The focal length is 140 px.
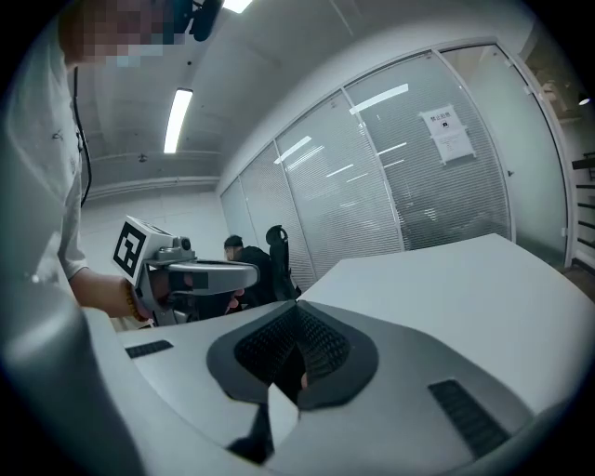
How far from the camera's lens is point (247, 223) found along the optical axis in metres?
2.243

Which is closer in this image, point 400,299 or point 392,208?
point 400,299

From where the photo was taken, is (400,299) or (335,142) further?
(335,142)

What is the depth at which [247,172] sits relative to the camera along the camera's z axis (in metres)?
1.989

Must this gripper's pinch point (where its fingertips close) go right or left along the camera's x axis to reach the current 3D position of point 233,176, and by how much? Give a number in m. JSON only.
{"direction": "left", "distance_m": 1.154}

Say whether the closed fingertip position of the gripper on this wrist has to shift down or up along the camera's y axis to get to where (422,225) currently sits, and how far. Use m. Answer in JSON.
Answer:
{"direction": "up", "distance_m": 0.140}

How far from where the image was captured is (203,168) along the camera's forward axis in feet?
8.268

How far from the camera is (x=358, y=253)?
1.285 meters

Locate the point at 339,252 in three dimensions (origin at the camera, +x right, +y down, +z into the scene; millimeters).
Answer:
(403, 161, 1402)

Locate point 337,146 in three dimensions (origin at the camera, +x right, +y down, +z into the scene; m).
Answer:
(0.344, -0.842, 1.168)

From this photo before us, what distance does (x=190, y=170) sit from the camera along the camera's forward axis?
232.5 cm

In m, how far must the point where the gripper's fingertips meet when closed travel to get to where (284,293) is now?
1.120

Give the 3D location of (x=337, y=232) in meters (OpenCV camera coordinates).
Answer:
(0.373, -0.036, 1.369)

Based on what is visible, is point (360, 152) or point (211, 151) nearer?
point (360, 152)

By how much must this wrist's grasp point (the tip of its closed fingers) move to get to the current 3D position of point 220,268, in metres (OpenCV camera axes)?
(-0.076, -0.020, 0.028)

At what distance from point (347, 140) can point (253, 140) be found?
141.6cm

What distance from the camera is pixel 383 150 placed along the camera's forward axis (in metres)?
0.942

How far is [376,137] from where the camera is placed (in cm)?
94.3

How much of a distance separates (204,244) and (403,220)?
3007mm

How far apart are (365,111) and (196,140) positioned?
293.2cm

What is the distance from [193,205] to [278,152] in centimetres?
206.6

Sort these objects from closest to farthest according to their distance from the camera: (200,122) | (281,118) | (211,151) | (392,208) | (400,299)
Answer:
(400,299) < (392,208) < (281,118) < (200,122) < (211,151)

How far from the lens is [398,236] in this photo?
3.413 feet

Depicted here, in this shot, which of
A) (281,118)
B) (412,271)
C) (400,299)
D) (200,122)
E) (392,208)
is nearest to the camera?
(400,299)

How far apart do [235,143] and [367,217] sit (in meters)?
2.381

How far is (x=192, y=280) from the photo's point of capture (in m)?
0.121

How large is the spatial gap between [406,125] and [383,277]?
1.163m
